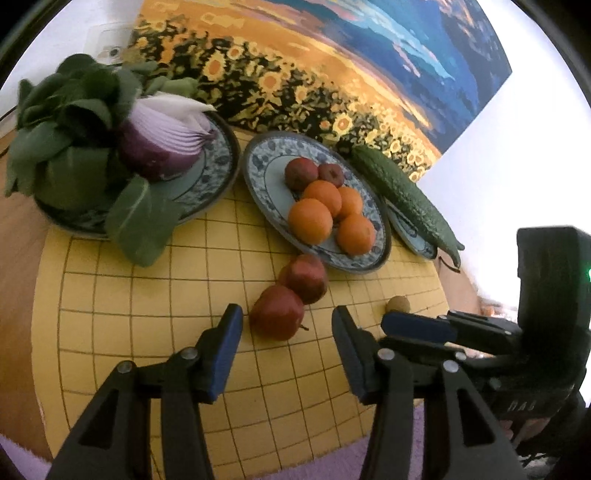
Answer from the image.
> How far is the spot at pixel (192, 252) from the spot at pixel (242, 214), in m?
approx. 0.053 m
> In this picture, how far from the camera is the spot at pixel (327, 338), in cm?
approx. 15.5 cm
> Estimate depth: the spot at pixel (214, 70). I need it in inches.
approx. 6.6 in
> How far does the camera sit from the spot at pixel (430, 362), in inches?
approx. 3.5 in
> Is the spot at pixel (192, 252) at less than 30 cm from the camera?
yes
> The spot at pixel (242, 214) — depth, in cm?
approx. 17.1 cm
